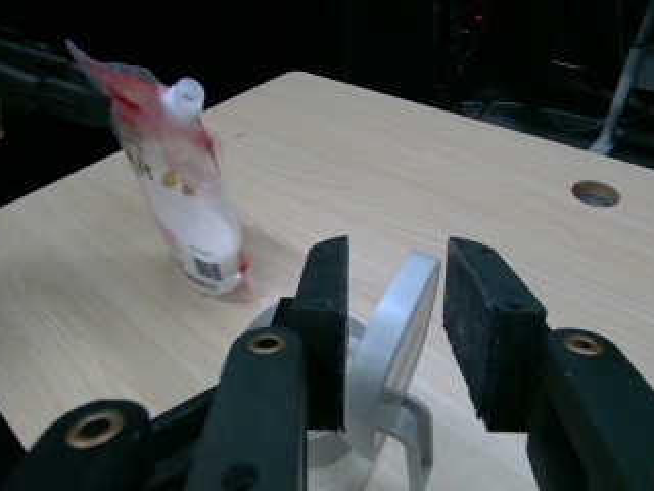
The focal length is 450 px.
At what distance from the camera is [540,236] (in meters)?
0.425

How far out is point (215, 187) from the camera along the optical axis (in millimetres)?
317

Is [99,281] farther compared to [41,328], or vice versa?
[99,281]

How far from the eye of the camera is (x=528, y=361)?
7.2cm

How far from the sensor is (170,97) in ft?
0.864

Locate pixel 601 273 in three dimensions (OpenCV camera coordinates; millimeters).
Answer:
(248, 25, 383)

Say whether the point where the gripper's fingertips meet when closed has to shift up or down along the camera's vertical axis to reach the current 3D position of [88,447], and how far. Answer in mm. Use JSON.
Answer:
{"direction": "down", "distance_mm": 18}

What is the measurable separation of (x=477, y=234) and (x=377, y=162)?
0.169m

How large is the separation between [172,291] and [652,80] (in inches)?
65.36

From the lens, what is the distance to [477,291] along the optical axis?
0.262 feet

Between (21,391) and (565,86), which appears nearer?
(21,391)

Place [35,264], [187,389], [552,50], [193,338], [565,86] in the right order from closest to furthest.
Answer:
1. [187,389]
2. [193,338]
3. [35,264]
4. [552,50]
5. [565,86]

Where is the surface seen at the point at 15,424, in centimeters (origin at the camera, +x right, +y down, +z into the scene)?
(-22.5, 13.0, 33.7)

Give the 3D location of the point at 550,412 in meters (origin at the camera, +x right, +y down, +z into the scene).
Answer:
(0.034, 0.026, 0.065)

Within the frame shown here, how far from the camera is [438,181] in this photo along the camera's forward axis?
0.507 metres

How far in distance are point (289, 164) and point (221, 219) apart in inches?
9.42

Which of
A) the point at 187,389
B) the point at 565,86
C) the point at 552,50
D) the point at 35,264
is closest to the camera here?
the point at 187,389

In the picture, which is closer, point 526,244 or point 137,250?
point 526,244

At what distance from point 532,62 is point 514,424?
6.636ft

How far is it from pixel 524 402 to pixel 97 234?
0.505 metres

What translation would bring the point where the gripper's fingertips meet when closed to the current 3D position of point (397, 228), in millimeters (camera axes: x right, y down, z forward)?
(56, -24, 343)

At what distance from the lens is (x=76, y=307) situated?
417 millimetres

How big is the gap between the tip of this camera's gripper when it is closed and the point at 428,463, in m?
0.176

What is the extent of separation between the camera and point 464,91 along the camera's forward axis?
189.8 cm

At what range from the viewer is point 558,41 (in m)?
1.793

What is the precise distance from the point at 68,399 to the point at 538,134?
1.798 meters

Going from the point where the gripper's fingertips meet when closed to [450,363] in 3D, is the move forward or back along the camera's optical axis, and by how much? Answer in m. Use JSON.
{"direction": "forward", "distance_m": 0.222}
